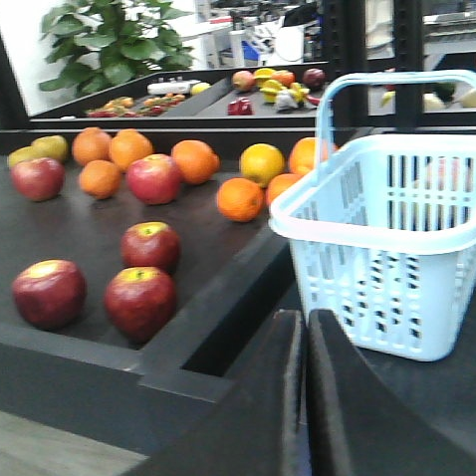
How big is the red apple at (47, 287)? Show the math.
Real size ≈ 8.1 cm
Edges: (36, 264), (66, 324)
Apparent size = √((66 - 36)² + (324 - 264)²) = 67 px
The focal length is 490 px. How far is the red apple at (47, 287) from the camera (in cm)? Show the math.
Distance from the camera = focal length × real size / apparent size = 490 × 8.1 / 67 = 59.2 cm
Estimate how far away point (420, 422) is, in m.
0.072
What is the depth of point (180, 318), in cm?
48.0
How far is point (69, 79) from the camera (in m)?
2.884
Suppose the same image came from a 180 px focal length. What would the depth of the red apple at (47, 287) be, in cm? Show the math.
Distance from the camera = focal length × real size / apparent size = 180 × 8.1 / 67 = 21.8 cm
